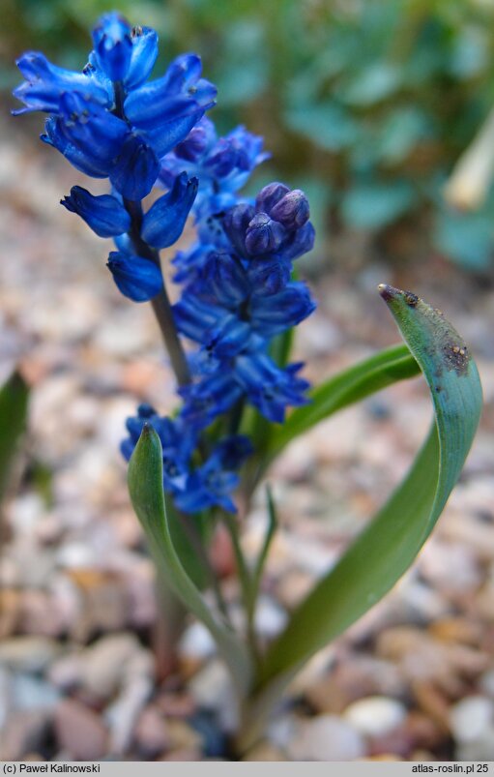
(1) What's the camera's distance to the green leaf @ (404, 503) in centimeters? A rough figure will do. Use a full sentence.
Solution: The estimated depth of the green leaf @ (404, 503) from the camera is 25cm.
(2) Guess how far the blue hyacinth flower @ (169, 213) is from the lens. (Unit: centimeters) A rough figure will do. Use a full sentence.
Solution: From the lens, the blue hyacinth flower @ (169, 213) is about 21cm away.
(3) From this vantage point, how far off is the bell-shaped blue flower @ (51, 85) in centimeters? A rough figure will do. Use a full sentence.
Solution: The depth of the bell-shaped blue flower @ (51, 85) is 20cm.
